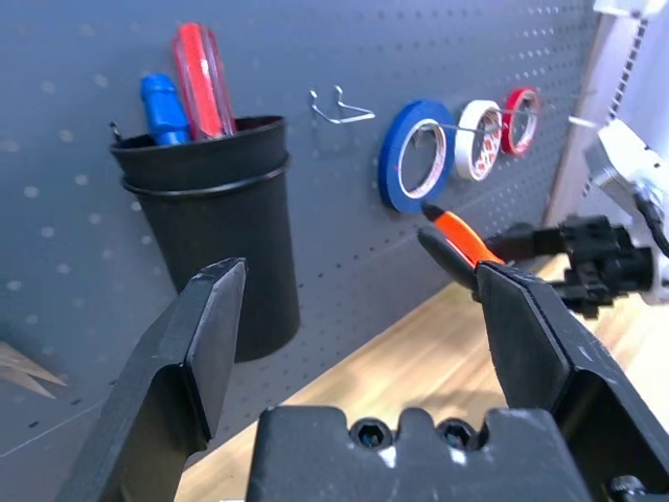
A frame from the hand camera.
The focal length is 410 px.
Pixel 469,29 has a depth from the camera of 16.5 inches.
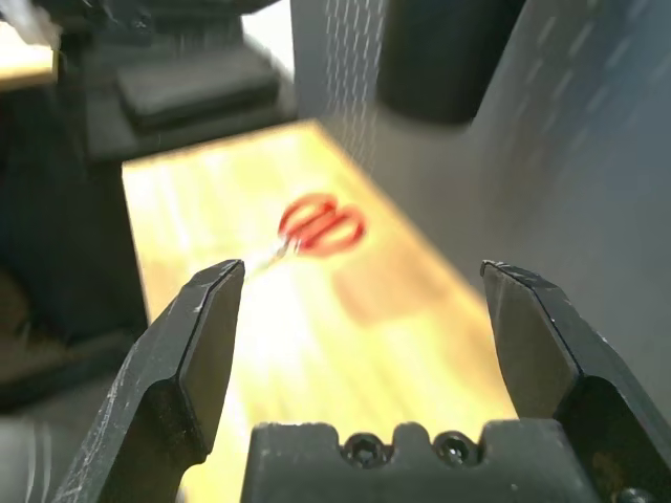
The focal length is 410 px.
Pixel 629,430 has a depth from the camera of 2.7 inches.
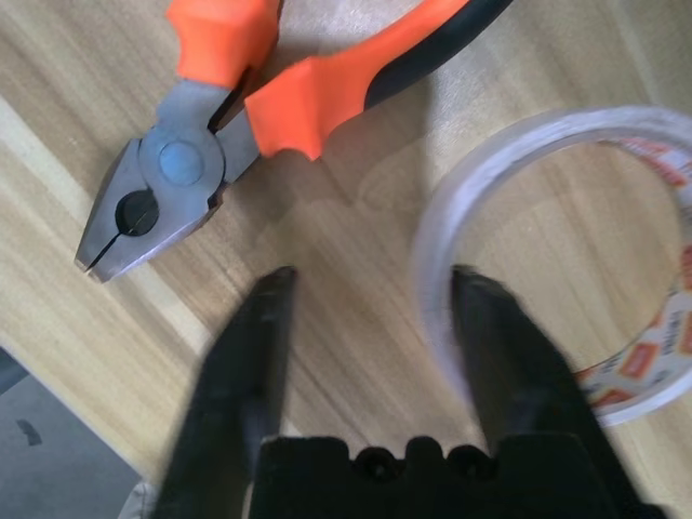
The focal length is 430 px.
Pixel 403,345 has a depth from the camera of 4.7 inches.
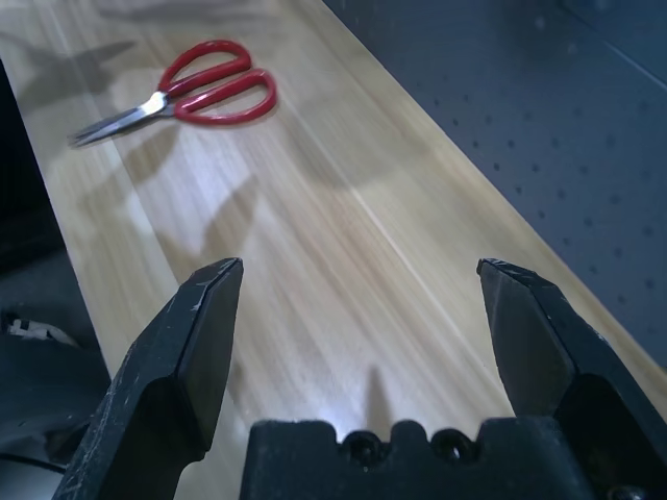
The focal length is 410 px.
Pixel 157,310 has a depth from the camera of 9.8 inches.
